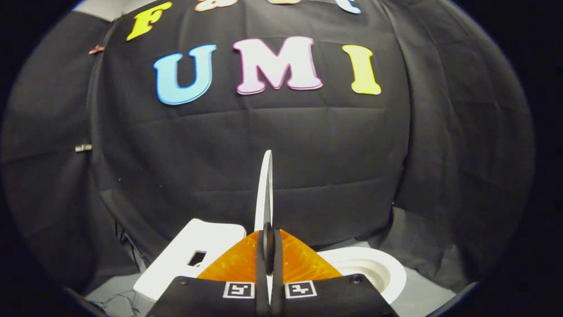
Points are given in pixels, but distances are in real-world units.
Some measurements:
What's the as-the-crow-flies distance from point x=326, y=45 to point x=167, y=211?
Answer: around 117.4 centimeters
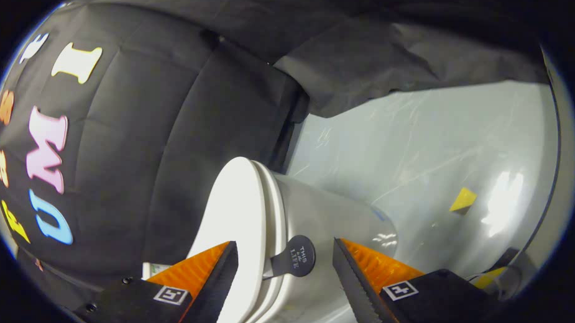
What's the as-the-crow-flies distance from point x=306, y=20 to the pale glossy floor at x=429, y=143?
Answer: around 52.2 centimeters
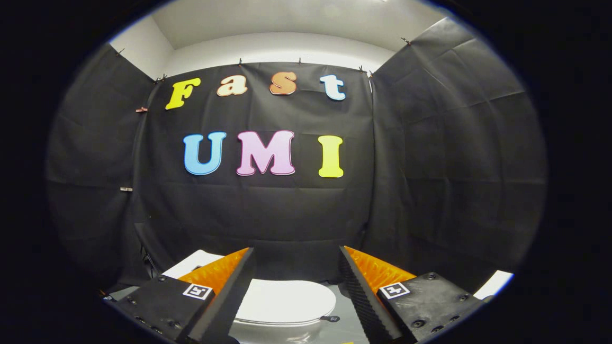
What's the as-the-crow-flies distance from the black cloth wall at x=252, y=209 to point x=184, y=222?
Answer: around 48.4 centimeters
